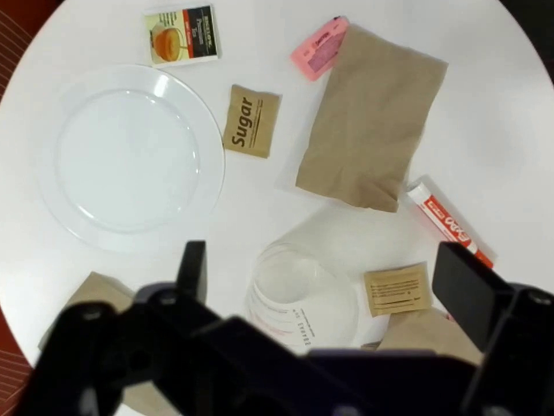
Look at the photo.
Say the depth of the brown paper napkin @ x=386, y=77. Measure in centimeters. Number only. 42
how long is the brown paper napkin @ x=386, y=77
Measure in centimeters. Number only. 16
gripper aperture needed for the brown paper napkin @ x=386, y=77? Measure in centimeters. Number only. 11
